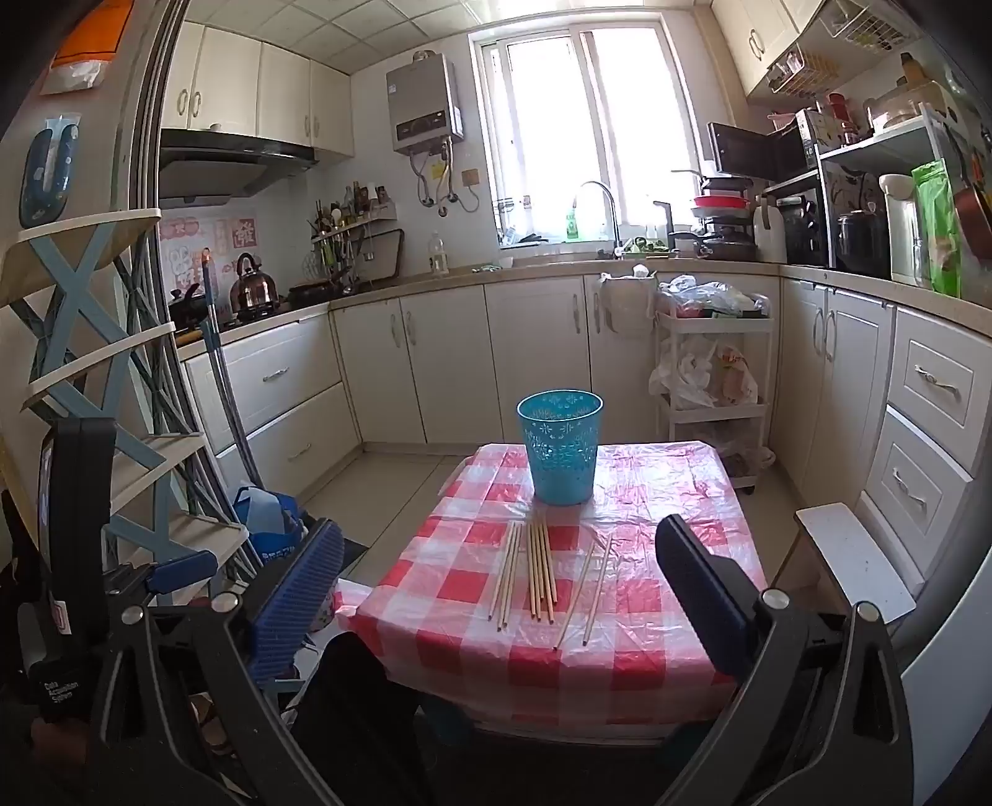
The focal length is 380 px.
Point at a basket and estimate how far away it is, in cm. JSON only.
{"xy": [556, 460], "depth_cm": 56.7}
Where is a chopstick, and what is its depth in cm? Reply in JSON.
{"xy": [590, 622], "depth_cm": 37.4}
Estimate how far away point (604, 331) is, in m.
1.30
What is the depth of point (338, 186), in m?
1.81
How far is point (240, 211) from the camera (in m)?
1.46
